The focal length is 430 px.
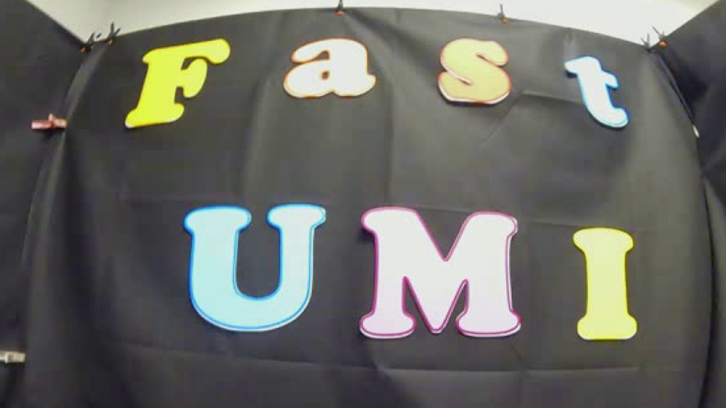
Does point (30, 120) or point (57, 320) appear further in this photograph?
point (30, 120)

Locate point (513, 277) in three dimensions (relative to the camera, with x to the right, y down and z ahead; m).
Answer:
(0.301, 0.159, 0.812)

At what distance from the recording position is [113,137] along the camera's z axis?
973 millimetres

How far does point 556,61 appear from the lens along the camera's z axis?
1.038 meters

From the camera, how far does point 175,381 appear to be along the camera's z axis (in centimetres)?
73.4

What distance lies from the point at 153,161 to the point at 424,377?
810 mm

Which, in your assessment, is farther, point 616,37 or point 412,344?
point 616,37

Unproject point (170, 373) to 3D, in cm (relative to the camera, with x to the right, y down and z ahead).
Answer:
(-39.4, 37.0, 74.0)

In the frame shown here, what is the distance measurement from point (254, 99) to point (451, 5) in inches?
26.25

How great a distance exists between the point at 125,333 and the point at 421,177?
73.0 centimetres

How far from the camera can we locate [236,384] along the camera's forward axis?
0.731 m

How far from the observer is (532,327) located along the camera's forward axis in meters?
0.771

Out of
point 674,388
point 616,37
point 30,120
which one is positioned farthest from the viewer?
point 616,37

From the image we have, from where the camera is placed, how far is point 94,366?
2.487ft

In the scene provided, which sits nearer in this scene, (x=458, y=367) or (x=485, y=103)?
(x=458, y=367)

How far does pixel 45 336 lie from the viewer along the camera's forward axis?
756mm

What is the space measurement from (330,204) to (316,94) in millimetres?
324

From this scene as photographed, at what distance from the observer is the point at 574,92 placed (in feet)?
3.262

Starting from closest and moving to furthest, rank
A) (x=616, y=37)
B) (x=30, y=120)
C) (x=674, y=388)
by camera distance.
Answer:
(x=674, y=388) < (x=30, y=120) < (x=616, y=37)

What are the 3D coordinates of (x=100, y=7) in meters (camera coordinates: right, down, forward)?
(-1.048, -0.994, 1.344)

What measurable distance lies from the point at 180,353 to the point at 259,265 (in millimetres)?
263

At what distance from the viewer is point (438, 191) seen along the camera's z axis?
0.885 meters

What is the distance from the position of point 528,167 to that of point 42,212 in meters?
1.184
